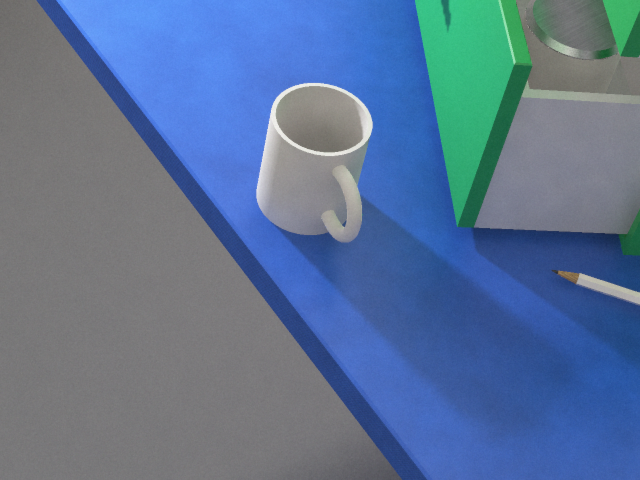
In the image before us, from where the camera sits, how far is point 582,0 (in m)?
1.015

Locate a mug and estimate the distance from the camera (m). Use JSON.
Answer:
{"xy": [311, 177], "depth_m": 0.948}

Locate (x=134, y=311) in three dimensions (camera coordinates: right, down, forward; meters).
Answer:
(-0.234, 0.090, 1.807)

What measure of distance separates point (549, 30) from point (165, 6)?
0.313 metres

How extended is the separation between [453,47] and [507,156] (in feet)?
0.387

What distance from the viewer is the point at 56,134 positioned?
1983 millimetres

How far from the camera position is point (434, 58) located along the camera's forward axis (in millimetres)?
1090

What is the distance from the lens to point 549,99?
919 millimetres

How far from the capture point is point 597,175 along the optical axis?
97.9 cm

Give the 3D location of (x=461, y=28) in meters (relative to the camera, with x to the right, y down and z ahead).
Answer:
(0.100, -0.150, 1.016)

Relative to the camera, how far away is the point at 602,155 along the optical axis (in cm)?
96.4

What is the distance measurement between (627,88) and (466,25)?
0.192 m

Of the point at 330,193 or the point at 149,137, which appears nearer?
the point at 330,193

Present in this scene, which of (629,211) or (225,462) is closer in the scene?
(629,211)

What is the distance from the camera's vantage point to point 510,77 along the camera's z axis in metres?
0.898

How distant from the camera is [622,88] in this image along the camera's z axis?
113.0 cm

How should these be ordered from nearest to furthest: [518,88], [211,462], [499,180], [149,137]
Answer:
[518,88] → [499,180] → [149,137] → [211,462]

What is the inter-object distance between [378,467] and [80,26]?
0.799m
